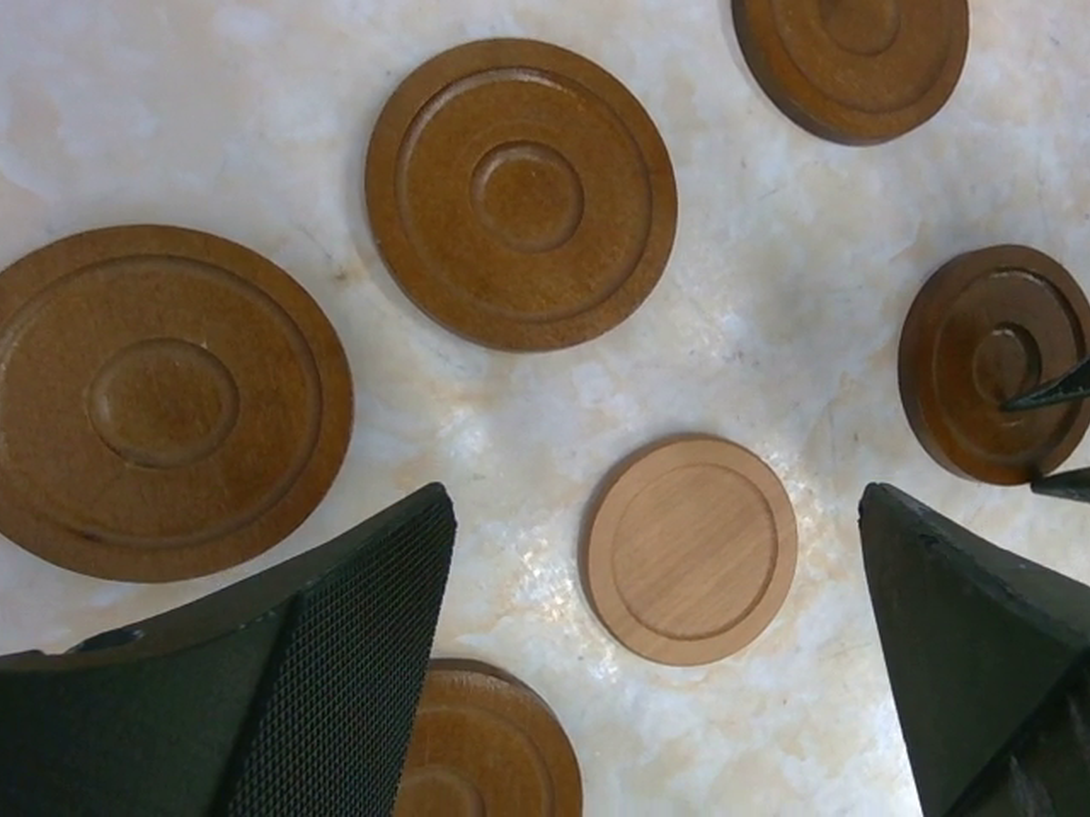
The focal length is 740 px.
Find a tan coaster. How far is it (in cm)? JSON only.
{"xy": [145, 387], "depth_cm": 22.4}
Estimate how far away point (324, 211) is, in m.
0.246
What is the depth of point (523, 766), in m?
0.264
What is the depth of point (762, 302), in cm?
30.1
